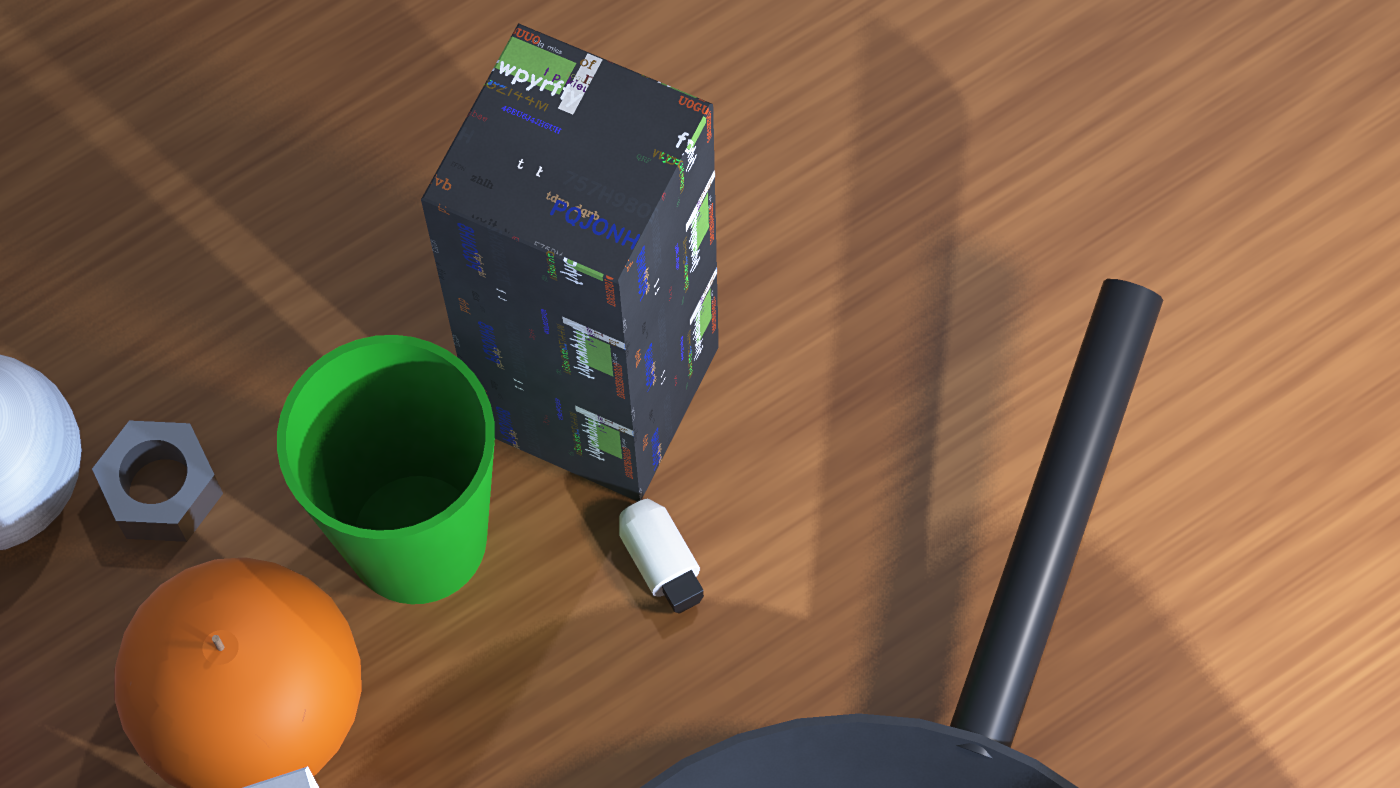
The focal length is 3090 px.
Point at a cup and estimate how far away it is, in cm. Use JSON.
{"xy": [393, 462], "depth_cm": 111.5}
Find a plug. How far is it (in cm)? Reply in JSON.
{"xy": [661, 554], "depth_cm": 110.1}
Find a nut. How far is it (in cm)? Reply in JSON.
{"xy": [142, 452], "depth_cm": 112.4}
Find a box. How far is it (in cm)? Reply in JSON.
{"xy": [580, 256], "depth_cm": 94.3}
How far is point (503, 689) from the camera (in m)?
1.10
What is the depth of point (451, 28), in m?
1.20
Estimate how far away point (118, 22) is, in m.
1.20
